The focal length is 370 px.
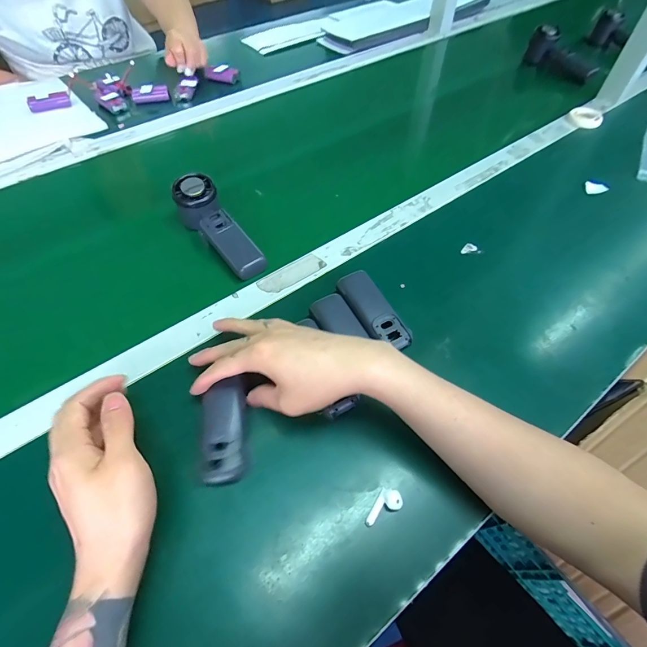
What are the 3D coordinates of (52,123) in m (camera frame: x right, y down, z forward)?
(-0.474, -0.350, 0.643)

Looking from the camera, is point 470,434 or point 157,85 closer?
point 470,434

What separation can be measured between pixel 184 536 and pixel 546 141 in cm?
76.3

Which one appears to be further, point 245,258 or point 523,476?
point 245,258

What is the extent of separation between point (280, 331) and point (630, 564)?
0.30m

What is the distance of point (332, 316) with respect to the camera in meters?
0.40

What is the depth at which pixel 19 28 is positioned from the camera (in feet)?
2.60

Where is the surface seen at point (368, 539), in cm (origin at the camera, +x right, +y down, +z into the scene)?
(3.8, 17.9, 30.5)

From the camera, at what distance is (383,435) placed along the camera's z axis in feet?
1.13

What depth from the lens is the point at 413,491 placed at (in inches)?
12.65

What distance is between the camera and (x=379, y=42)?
854 millimetres

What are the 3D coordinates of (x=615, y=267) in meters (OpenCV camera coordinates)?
(0.375, -0.071, 0.473)

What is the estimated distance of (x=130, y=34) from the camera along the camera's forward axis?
2.936ft

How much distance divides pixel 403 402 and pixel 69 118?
76.2 centimetres

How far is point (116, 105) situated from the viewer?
0.68m

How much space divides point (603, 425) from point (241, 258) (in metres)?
0.44

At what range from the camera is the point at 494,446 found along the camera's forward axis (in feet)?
0.92

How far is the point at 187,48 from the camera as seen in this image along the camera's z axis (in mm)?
680

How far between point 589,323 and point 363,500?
0.33 m

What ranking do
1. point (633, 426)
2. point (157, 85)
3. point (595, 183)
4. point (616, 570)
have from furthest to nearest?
point (157, 85) > point (595, 183) > point (633, 426) > point (616, 570)

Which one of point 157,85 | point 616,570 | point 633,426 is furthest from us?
point 157,85

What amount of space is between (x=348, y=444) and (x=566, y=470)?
0.565ft
